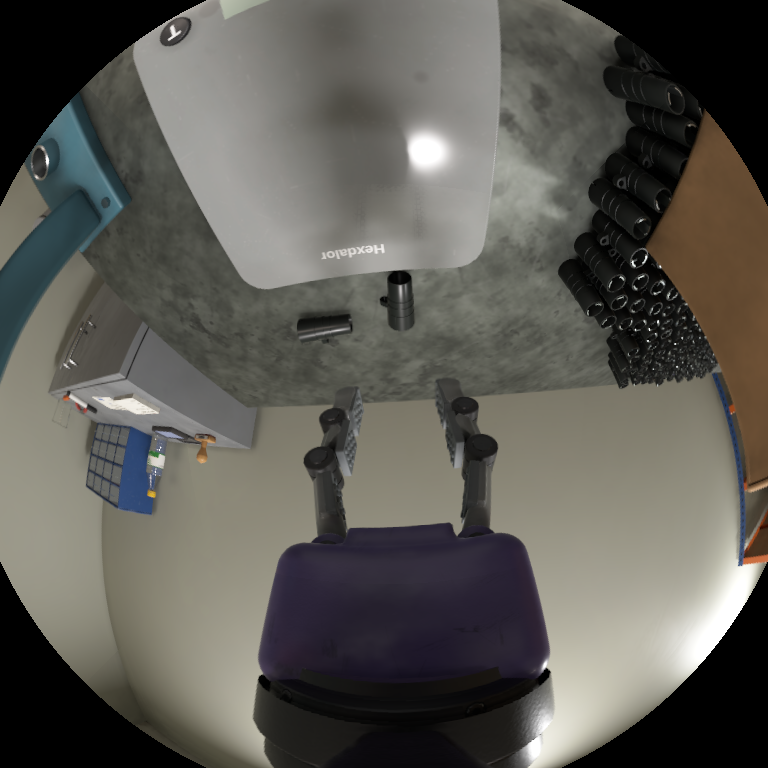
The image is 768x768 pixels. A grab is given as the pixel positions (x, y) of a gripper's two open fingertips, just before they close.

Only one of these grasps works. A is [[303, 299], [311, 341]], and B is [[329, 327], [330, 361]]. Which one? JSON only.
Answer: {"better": "A", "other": "finger_hits_object"}

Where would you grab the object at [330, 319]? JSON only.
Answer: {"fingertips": [[295, 328], [362, 320]]}

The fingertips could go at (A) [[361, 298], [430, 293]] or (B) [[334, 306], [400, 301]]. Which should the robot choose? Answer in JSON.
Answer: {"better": "A", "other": "finger_hits_object"}

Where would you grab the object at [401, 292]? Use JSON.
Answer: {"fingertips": [[366, 299], [426, 295]]}

